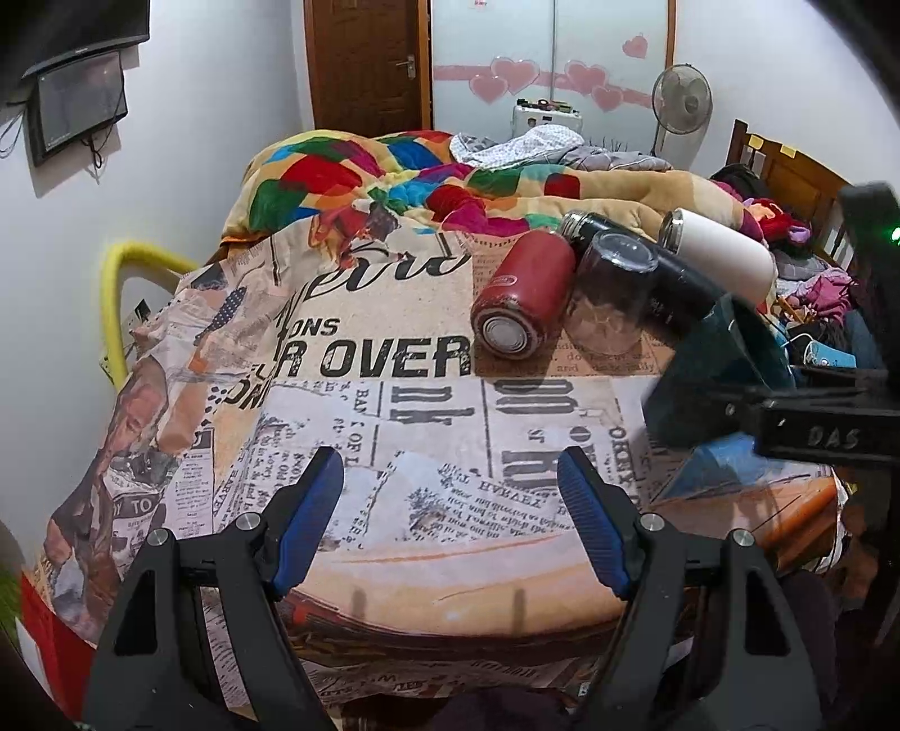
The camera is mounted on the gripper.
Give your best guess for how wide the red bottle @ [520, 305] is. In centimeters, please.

6 cm

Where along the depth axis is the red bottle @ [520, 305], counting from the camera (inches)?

9 in

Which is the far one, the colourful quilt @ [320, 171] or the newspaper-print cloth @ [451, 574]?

the colourful quilt

